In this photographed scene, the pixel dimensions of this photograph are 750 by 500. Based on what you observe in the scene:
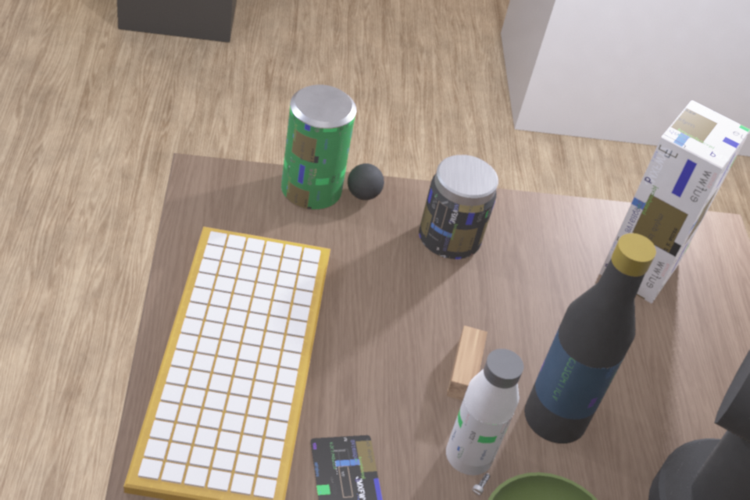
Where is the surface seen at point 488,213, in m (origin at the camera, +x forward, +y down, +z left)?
(1.049, -0.037, -0.114)

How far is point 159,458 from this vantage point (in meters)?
0.860

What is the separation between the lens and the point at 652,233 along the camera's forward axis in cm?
103.4

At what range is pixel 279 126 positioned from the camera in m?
2.153

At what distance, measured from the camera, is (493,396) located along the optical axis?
0.837m

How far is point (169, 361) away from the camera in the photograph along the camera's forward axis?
3.052 feet

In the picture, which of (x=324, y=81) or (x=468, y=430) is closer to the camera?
(x=468, y=430)

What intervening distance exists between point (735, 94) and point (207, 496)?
5.558ft

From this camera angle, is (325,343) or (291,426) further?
(325,343)

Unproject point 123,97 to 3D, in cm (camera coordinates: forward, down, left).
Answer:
(214.3, -31.4, 51.8)

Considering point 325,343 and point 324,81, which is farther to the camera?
point 324,81

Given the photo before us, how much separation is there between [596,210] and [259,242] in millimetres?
390

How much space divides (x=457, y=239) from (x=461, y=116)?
1.243 meters

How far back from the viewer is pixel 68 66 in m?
2.183

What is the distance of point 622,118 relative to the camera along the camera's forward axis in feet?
7.325

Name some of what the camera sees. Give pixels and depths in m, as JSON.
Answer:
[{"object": "bottle", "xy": [589, 346], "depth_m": 0.850}]

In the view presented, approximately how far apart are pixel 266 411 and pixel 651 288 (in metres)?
0.428

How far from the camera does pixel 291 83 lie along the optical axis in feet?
7.394
